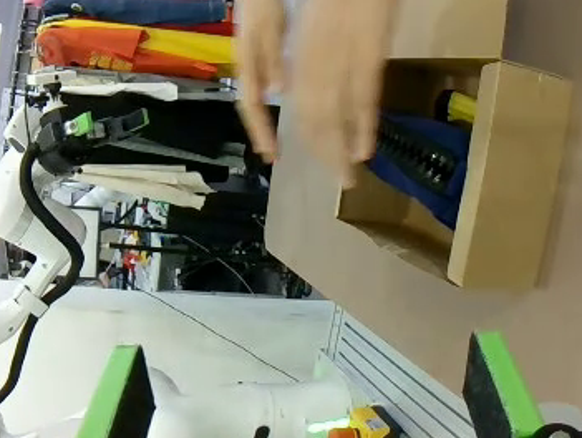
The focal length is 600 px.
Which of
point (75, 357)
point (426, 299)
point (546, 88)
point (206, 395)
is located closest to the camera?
point (546, 88)

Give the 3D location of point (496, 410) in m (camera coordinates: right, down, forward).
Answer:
(0.047, 0.045, 0.129)

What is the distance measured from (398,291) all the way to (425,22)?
317 mm

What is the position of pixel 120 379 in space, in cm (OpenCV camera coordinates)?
(-4.2, 3.9, 14.0)

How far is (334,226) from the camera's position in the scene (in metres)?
0.875

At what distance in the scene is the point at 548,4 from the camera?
0.485m

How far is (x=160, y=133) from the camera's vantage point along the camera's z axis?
2032 mm

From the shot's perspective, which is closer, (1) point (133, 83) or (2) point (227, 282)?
(1) point (133, 83)

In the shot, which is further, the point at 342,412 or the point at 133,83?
the point at 133,83

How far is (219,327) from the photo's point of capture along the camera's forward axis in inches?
78.48

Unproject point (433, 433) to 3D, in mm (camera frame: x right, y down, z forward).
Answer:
(202, 309, 811)

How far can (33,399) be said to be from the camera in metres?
1.685

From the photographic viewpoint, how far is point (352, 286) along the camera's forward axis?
2.638ft

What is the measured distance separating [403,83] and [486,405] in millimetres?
561

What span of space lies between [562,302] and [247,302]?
1751mm

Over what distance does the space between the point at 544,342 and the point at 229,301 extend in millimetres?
1745

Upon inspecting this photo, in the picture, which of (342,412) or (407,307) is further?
(342,412)

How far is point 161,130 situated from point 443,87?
60.53 inches

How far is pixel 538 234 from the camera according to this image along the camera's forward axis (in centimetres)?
47.8

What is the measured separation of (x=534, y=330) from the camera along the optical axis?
48.5 cm

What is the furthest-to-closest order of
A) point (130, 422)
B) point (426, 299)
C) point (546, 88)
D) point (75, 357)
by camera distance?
1. point (75, 357)
2. point (426, 299)
3. point (546, 88)
4. point (130, 422)

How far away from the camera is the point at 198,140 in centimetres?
206.6

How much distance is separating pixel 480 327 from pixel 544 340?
8.9 cm
